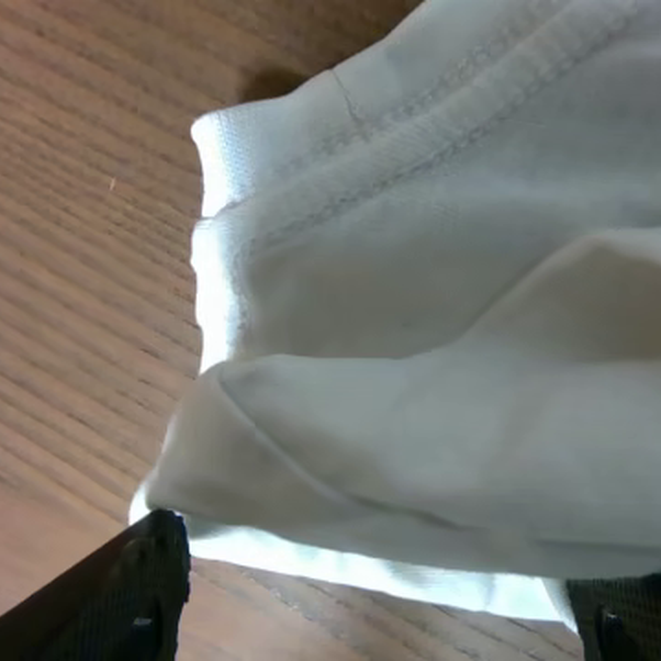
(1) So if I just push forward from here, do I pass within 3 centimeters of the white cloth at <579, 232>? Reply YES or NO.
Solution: NO.
